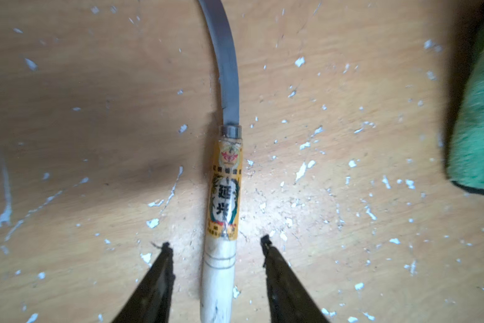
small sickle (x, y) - [225, 195]
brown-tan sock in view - No
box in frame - No
